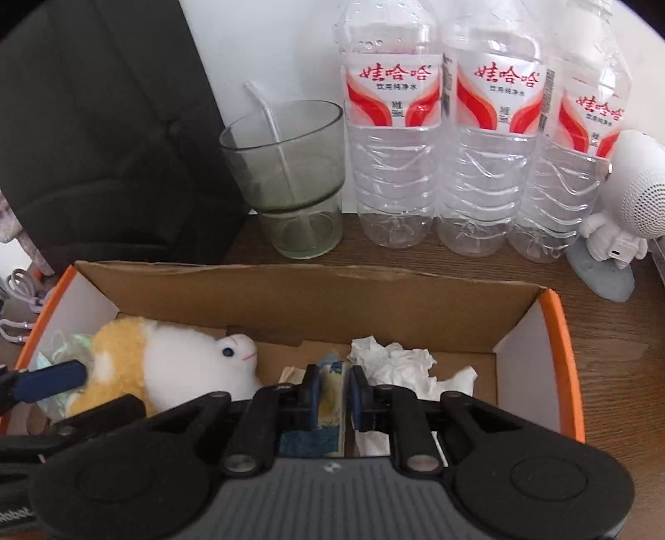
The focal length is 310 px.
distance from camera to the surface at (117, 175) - 137 millimetres.
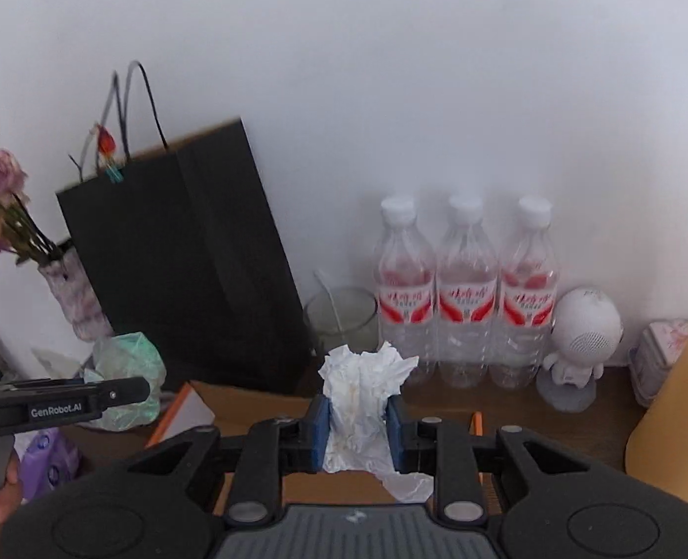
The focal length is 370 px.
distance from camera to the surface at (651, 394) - 298 millimetres.
